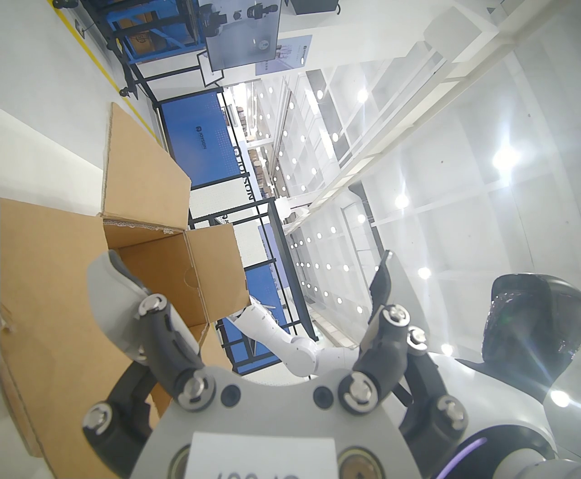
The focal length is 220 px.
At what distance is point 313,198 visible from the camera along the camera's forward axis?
20.633ft

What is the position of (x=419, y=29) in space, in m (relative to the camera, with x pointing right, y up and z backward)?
(2.074, 3.132, -2.883)

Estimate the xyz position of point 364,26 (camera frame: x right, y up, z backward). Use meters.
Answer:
(1.171, 2.924, -2.712)

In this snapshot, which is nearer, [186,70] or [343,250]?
[186,70]

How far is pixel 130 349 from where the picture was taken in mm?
82

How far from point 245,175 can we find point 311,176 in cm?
322.7

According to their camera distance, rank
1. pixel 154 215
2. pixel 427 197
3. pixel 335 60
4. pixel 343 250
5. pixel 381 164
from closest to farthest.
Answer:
1. pixel 154 215
2. pixel 335 60
3. pixel 427 197
4. pixel 381 164
5. pixel 343 250

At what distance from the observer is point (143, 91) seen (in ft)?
9.341

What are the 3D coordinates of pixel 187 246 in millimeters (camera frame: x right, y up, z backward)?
(-211, -8, -505)

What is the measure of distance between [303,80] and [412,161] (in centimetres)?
301.6

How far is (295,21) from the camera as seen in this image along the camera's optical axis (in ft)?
8.210

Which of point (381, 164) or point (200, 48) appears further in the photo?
point (381, 164)

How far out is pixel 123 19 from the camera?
6.245 ft

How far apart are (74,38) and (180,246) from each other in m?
2.359

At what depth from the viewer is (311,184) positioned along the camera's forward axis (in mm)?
6179

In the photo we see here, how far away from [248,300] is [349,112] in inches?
220.30

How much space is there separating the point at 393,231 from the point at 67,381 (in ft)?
18.831

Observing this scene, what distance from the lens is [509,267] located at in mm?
3441

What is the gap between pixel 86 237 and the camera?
17.6 cm

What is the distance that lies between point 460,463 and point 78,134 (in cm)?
225.4

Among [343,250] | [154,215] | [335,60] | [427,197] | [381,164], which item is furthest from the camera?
[343,250]

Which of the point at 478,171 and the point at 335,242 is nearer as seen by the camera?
the point at 478,171

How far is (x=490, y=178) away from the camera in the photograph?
3487 millimetres
